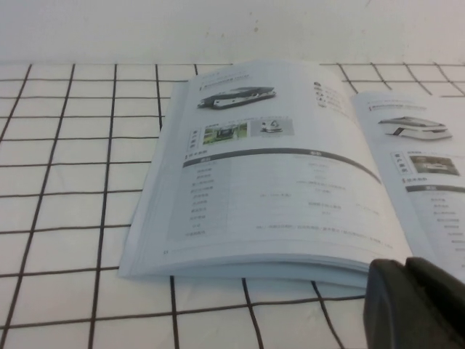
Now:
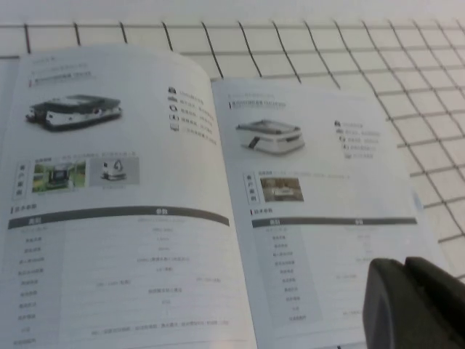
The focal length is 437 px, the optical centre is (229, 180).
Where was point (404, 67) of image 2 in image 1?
out of view
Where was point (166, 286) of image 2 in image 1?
[325, 203]
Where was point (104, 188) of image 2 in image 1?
[264, 137]
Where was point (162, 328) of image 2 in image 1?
[324, 230]
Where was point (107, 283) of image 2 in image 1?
[269, 195]
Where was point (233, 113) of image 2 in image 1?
[374, 113]
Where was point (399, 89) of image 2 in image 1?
out of view
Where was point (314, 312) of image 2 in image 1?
out of view
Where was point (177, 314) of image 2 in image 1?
[338, 224]
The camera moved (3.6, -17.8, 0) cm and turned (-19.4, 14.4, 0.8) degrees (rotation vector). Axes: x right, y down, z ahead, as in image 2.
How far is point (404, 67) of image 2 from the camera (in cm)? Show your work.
Match in image 1: out of view, so can't triangulate
Depth by eye ≈ 61.8 cm
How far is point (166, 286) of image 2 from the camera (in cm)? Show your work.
Match in image 1: (325, 203)
Lens distortion: small
Corrected for the turn = (325, 203) rotated by (19.4, -14.4, -0.8) degrees = (213, 51)
Parallax in y = 51 − 286 = -235 px
Pixels from centre = 51 − 180 = -129 px
Depth = (focal length × move down − pixels from centre × move ahead) / parallax = (437 × (-17.8) − (-129) × 0) / (-235) = (-7778.6 − 0) / (-235) = -7778.6 / (-235) = 33.1 cm
